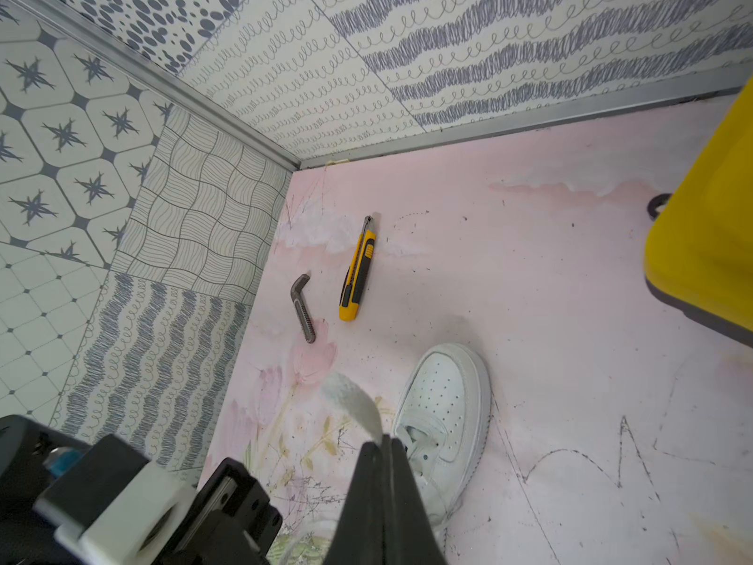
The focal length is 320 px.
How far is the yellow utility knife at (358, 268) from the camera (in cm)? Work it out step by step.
True size ≈ 15.4 cm
Opposite edges: (344, 320), (372, 218)
Size in the image = √((372 - 344)² + (320 - 218)²) = 106 px
Depth = focal length × true size / size in the image = 320 × 15.4 / 106 = 46.5 cm
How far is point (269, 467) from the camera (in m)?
0.526
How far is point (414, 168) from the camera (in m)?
0.482
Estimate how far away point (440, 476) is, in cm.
27.9
